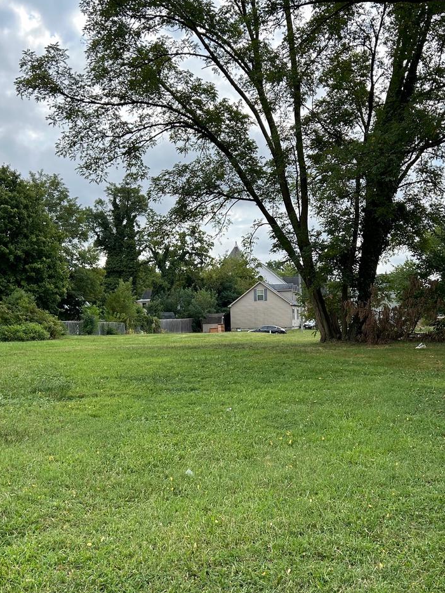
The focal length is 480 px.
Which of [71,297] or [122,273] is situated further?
[122,273]

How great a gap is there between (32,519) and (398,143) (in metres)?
9.73

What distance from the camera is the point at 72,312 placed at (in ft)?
119

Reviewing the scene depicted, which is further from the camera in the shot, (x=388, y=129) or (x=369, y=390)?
(x=388, y=129)

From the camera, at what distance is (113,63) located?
13.2 m

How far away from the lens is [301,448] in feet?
13.1

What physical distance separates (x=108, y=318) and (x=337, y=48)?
26.4 meters

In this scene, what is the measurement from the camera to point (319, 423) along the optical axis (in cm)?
480

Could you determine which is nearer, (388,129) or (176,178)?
(388,129)

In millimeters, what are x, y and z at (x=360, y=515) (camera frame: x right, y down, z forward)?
(800, 1267, 2659)

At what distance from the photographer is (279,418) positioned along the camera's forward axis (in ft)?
16.6

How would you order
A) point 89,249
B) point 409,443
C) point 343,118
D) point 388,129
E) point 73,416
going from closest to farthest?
1. point 409,443
2. point 73,416
3. point 388,129
4. point 343,118
5. point 89,249

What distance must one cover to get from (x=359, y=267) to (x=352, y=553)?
12344 mm

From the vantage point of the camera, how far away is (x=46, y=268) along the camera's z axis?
95.0 ft

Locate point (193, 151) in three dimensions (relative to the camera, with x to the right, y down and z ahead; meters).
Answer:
(-0.80, -4.24, 14.56)

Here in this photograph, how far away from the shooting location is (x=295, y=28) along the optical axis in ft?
43.0

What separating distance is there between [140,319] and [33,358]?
86.9 feet

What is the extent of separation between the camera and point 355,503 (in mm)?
2823

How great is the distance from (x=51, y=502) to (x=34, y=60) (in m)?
12.8

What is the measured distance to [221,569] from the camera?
86.7 inches

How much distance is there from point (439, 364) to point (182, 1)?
11083 millimetres

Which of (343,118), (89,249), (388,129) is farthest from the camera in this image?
(89,249)

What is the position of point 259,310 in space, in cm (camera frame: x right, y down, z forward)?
(357, 138, 4520)
